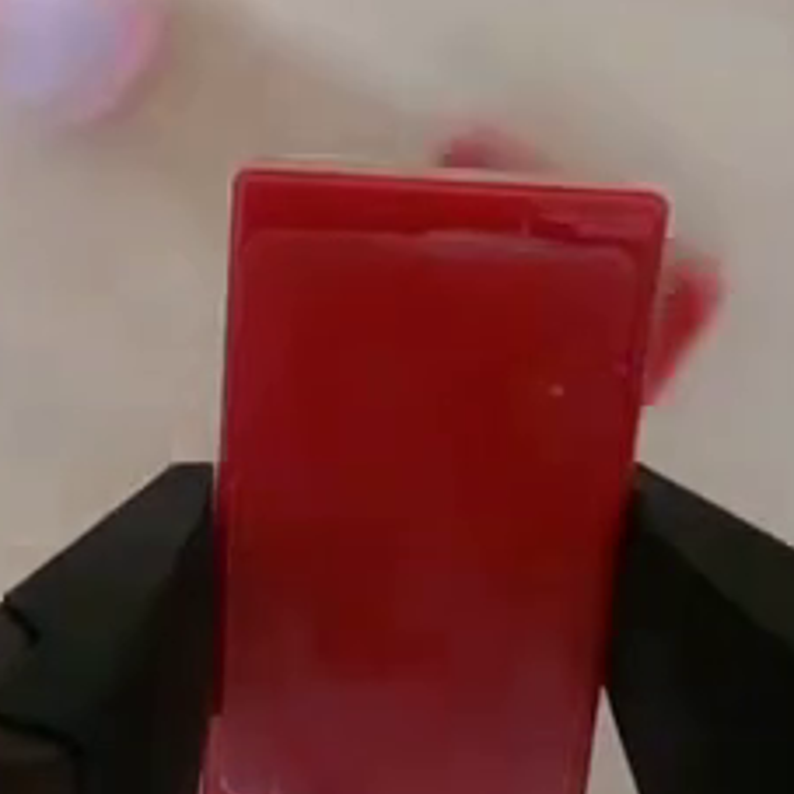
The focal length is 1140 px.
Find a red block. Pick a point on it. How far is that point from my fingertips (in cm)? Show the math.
Where the fingertips would meet: pixel (401, 506), depth ≈ 10.9 cm
Red block: pixel (442, 302), depth ≈ 8.8 cm
Ahead = object depth - fingertip depth = 8.8 - 10.9 = -2.1 cm
Right of the fingertips ≈ 0.1 cm
Down from the fingertips ≈ -1.9 cm
Distance = sqrt(ahead^2 + right^2 + down^2) = sqrt((-2.1)^2 + 0.1^2 + (-1.9)^2) = 2.8 cm
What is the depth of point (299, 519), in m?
0.092
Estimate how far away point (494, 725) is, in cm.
9.6
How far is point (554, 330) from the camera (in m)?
0.089
